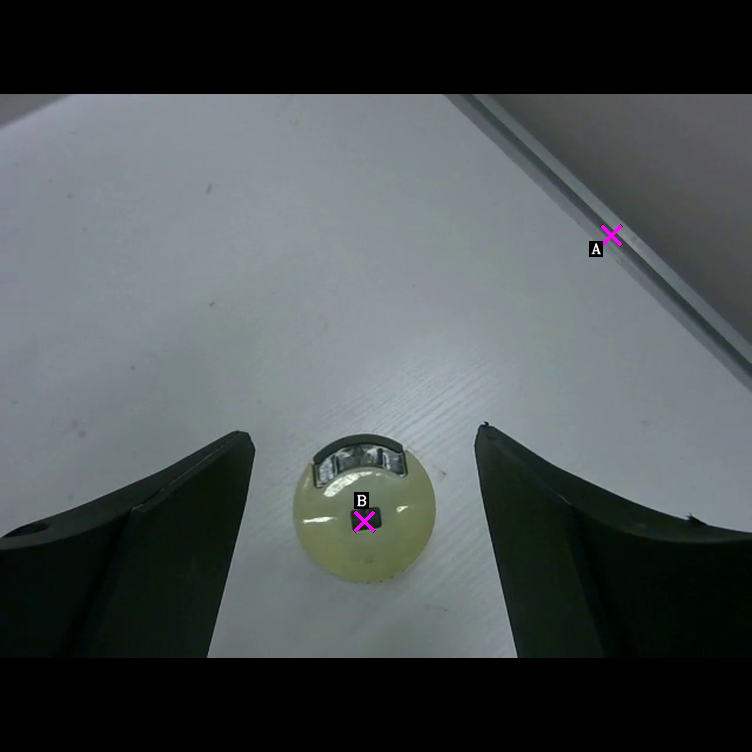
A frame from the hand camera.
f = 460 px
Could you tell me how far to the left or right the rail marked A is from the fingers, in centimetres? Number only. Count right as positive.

+16.7

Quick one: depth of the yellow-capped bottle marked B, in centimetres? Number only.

14.8

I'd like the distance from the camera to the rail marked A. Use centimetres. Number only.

31.5

